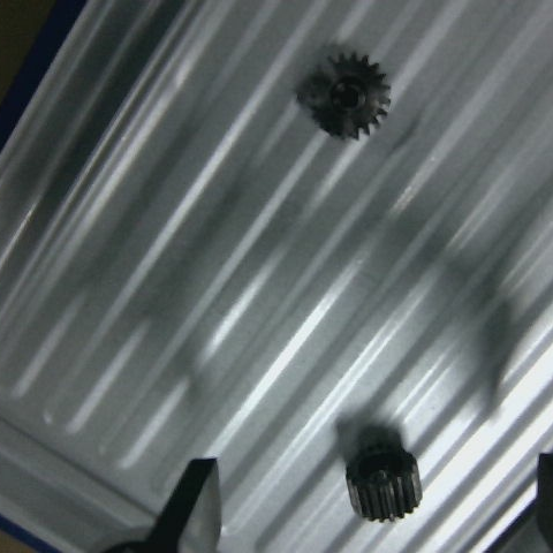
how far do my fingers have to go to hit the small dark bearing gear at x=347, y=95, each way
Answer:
It needs 1 cm to the left, 11 cm up and 1 cm back.
